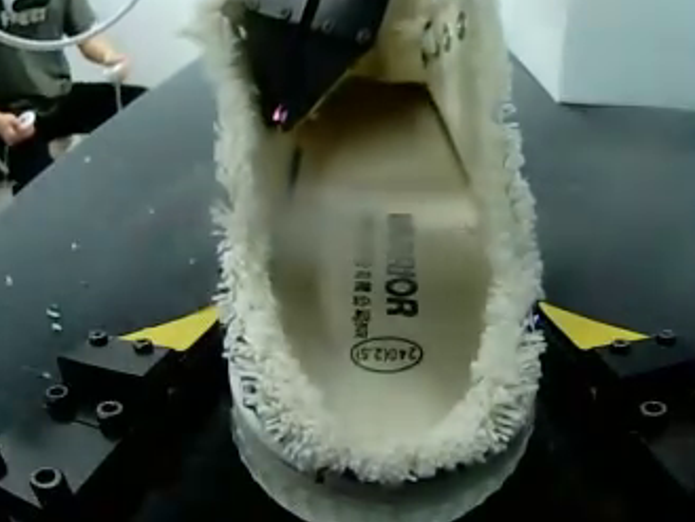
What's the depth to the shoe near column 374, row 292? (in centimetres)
12.2 centimetres
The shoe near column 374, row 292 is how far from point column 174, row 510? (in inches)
3.2 inches
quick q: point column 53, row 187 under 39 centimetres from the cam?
Yes
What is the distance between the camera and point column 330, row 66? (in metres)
0.130 metres
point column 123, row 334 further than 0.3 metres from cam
No
